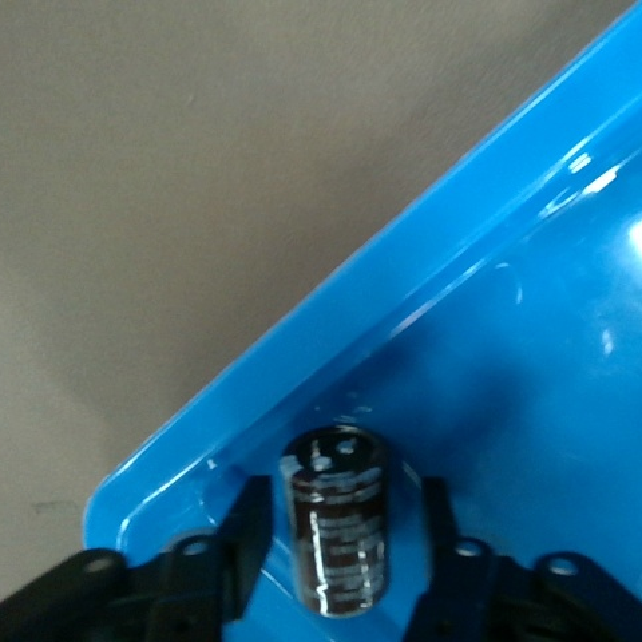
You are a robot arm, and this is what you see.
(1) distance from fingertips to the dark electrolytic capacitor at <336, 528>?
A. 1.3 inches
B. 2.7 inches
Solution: A
